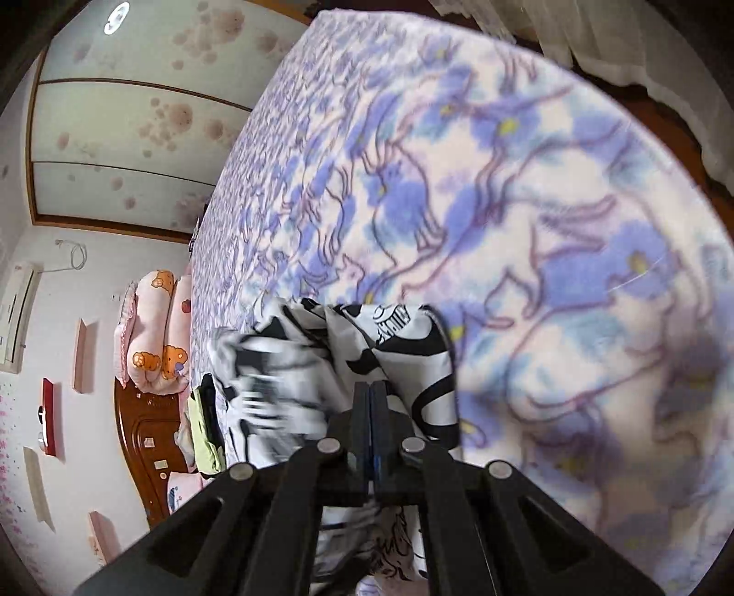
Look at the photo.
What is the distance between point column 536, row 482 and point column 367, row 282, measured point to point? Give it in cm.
19.2
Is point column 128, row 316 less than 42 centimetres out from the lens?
no
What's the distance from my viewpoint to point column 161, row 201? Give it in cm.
167.3
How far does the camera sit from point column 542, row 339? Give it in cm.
12.4
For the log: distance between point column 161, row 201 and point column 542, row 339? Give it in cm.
252.7
